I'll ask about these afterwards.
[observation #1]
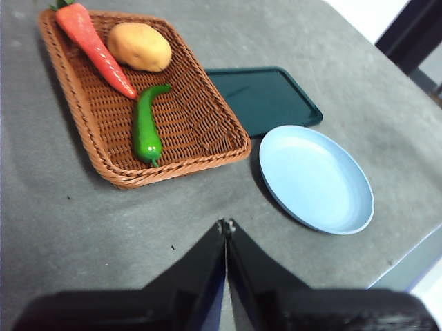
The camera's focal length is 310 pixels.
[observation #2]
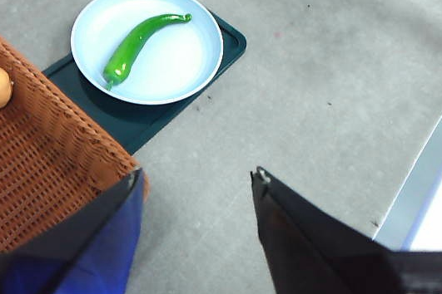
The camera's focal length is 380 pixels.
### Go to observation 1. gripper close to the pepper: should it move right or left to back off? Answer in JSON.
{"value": "right"}

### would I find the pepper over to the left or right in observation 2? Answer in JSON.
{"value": "left"}

